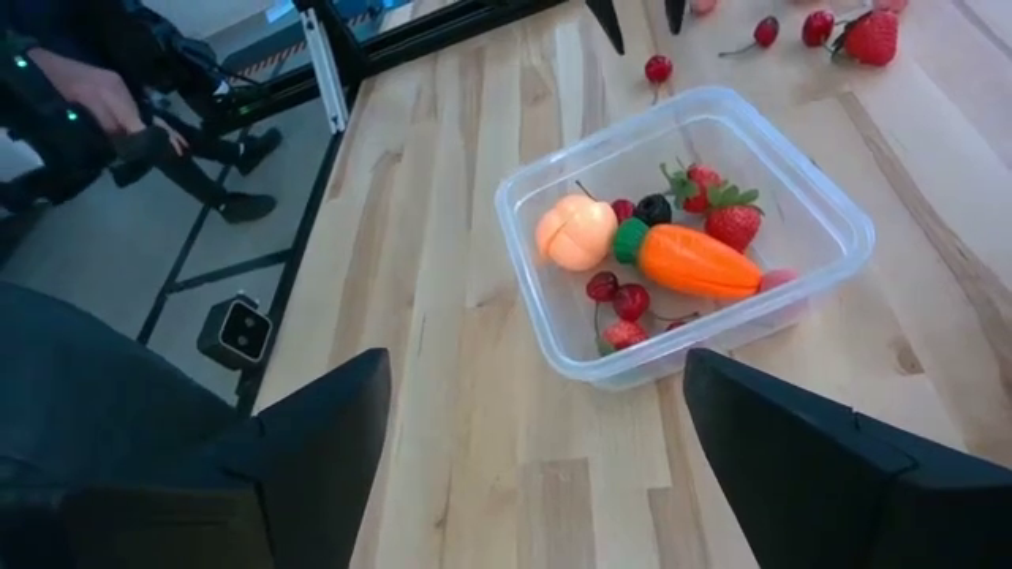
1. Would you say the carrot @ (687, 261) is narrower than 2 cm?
No
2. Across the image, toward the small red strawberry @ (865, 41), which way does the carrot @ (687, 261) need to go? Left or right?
Right
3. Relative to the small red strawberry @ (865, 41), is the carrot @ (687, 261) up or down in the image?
Down
